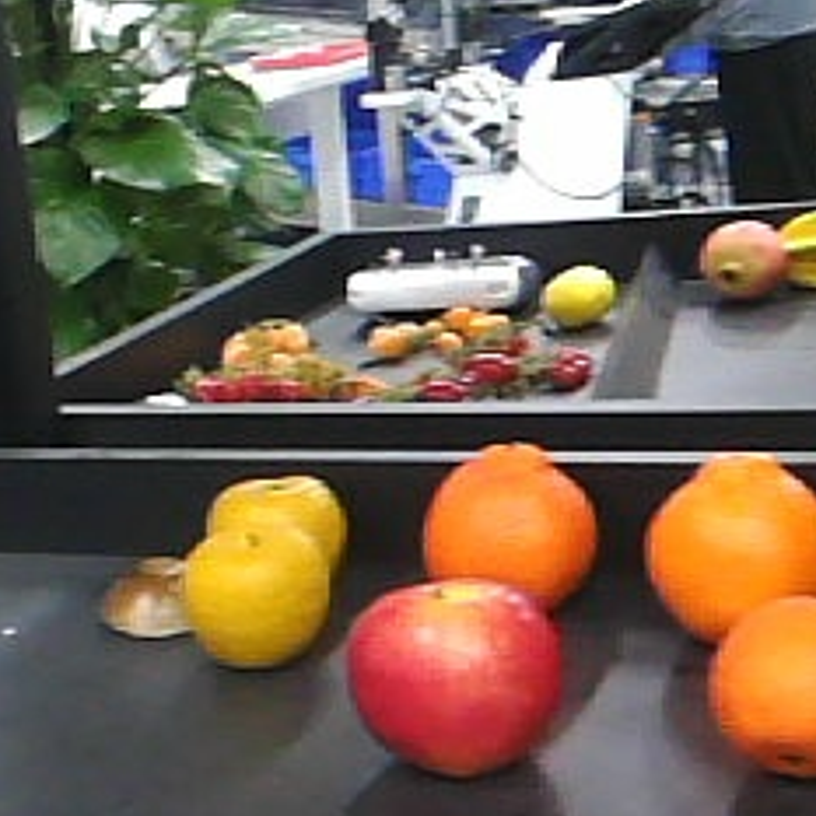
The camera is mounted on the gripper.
1. To shift a zoomed-in viewing window from the pink-red apple near (744, 257) over to the dark red apple near (450, 660), would the window move right or left?
left
2. If they were matching objects, which would take up more pixels in this wrist-camera shot, the pink-red apple near (744, 257) or the dark red apple near (450, 660)?
the dark red apple
3. Seen from the reverse side of a transparent slide of this photo, which side of the pink-red apple near (744, 257) is the dark red apple near (450, 660) on: right or left?
right
4. Suppose a haze effect is added that grows stronger toward the top of the picture; which of the dark red apple near (450, 660) or the pink-red apple near (744, 257) looks hazier?
the pink-red apple
5. If a point cloud filter discards everything beyond a cutoff distance, which of the dark red apple near (450, 660) or the pink-red apple near (744, 257) could survive while the other is cut?
the dark red apple
